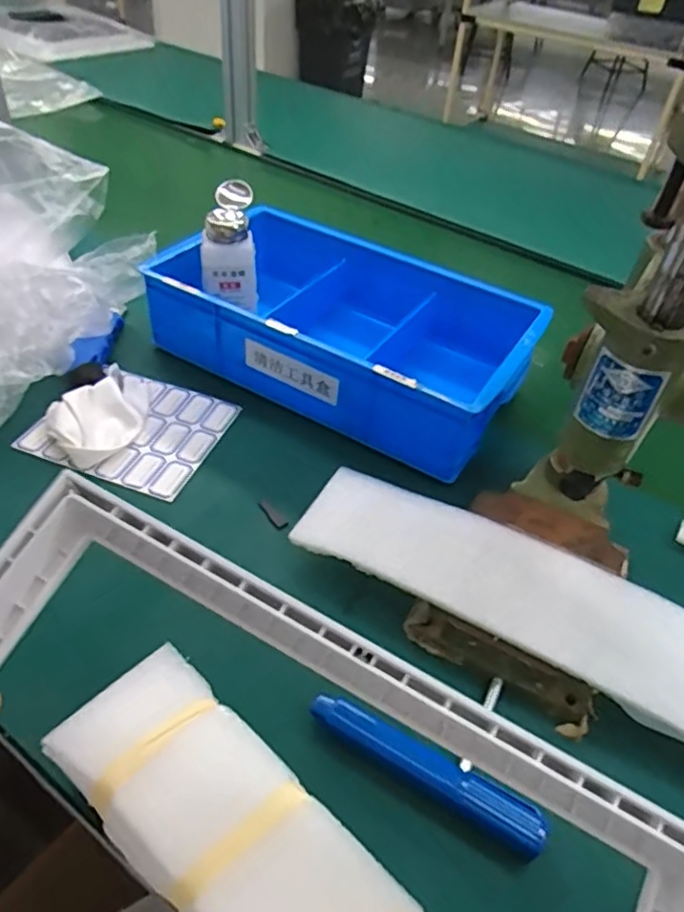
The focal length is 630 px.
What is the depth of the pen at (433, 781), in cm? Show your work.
Edges: (318, 695), (545, 843)
True size across the line of sight ≈ 15.7 cm
Size in the image = √((545 − 318)² + (843 − 695)²) = 271 px
Depth = focal length × true size ÷ size in the image = 630 × 15.7 ÷ 271 = 36.5 cm
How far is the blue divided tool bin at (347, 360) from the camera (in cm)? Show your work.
Edges: (169, 247), (510, 399)
True size across the line of sight ≈ 36.5 cm
Size in the image = √((510 − 169)² + (399 − 247)²) = 373 px
Depth = focal length × true size ÷ size in the image = 630 × 36.5 ÷ 373 = 61.6 cm
